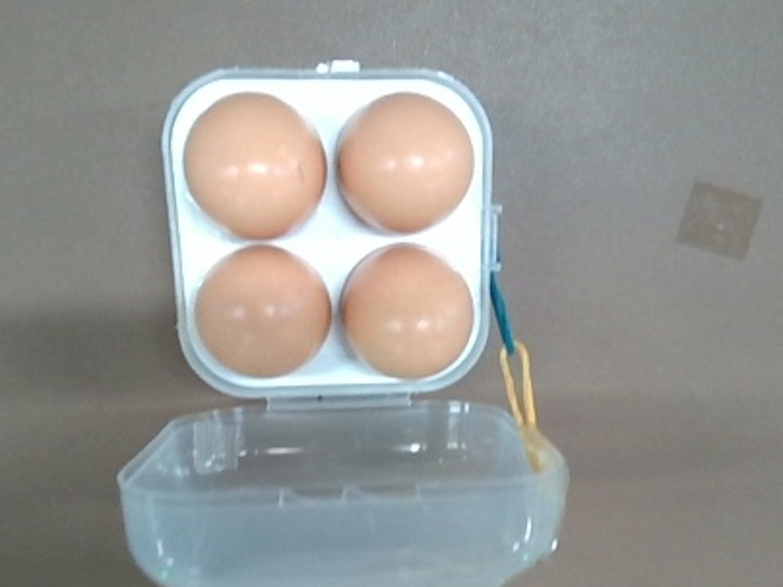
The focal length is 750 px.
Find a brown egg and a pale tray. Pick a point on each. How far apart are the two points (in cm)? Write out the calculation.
Brown egg: pixel (252, 161), depth ≈ 21.2 cm
Pale tray: pixel (330, 372), depth ≈ 24.1 cm
Gap in the image plane ≈ 6.2 cm
Depth gap = 24.1 - 21.2 = 2.9 cm
Distance = sqrt(gap in the image plane^2 + depth gap^2) = sqrt(6.2^2 + 2.9^2) = 6.8 cm
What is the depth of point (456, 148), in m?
0.218
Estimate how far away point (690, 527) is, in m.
0.319
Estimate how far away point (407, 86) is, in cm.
23.1
